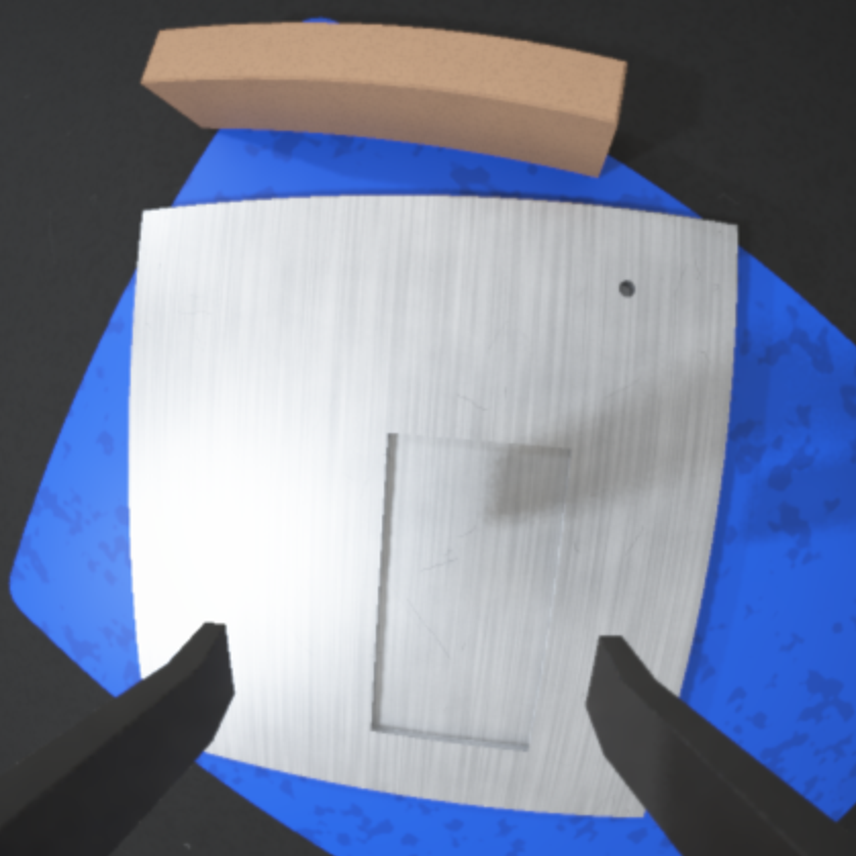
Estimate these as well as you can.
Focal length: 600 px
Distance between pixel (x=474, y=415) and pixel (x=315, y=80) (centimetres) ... 10 cm
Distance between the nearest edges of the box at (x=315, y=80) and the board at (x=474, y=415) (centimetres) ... 1 cm
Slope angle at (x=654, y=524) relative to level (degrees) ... 0 deg
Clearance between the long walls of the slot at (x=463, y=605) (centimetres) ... 5 cm
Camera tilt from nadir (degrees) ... 9 deg
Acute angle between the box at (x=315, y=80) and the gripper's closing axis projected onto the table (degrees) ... 11 deg
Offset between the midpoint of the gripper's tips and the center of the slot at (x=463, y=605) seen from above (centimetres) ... 1 cm
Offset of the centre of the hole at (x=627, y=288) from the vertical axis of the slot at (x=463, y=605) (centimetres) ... 10 cm
